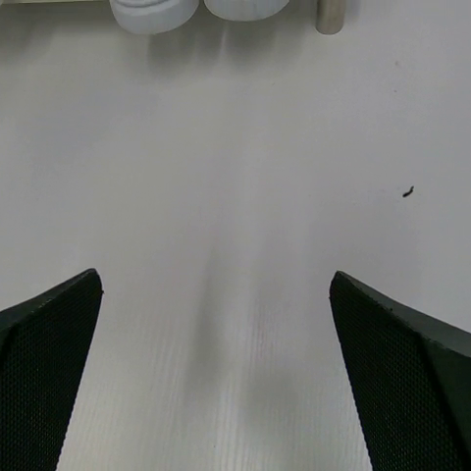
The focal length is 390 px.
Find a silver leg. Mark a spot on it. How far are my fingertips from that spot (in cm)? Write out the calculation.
Where the fingertips would meet: pixel (213, 281), depth ≈ 14.9 cm
Silver leg: pixel (327, 26), depth ≈ 33.6 cm
Ahead = object depth − fingertip depth = 33.6 − 14.9 = 18.7 cm
Right of the fingertips ≈ 9.7 cm
Down from the fingertips ≈ -20.1 cm
Straight-line distance = √(ahead² + right² + down²) = √(18.7² + 9.7² + (-20.1)²) = 29.1 cm
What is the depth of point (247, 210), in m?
0.30
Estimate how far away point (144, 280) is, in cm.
30.1
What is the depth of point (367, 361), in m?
0.11
